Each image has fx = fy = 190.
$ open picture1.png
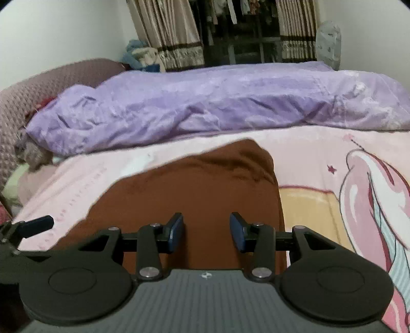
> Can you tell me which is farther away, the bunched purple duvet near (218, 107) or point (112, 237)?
The bunched purple duvet near (218, 107)
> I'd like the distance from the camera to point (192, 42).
6.4 ft
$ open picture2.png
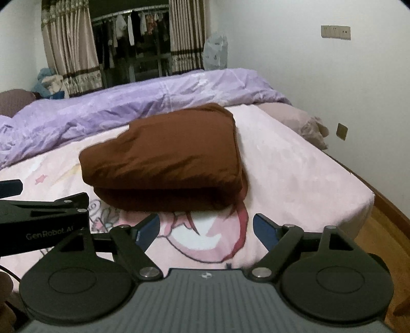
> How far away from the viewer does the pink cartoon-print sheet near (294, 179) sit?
1.1 ft
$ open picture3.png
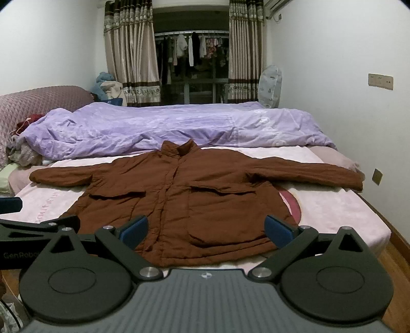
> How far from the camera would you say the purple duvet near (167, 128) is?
3.1 ft
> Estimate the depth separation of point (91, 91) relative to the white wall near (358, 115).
3.7 ft
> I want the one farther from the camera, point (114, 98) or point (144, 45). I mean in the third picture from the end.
Point (144, 45)
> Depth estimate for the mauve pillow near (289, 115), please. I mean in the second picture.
2.2 ft
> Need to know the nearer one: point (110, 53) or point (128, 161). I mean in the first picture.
Point (128, 161)
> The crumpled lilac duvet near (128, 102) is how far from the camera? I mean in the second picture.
2.3 ft
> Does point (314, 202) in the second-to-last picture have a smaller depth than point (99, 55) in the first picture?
Yes
